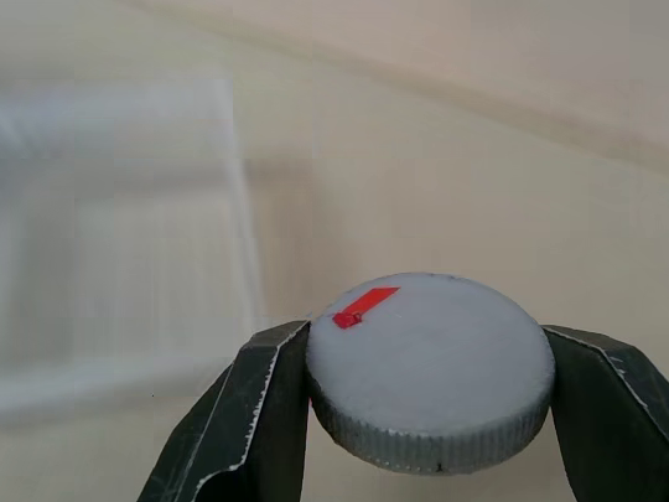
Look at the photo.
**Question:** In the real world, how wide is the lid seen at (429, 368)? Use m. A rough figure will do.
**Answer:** roughly 0.04 m

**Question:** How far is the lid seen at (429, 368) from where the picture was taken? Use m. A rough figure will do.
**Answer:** roughly 0.09 m

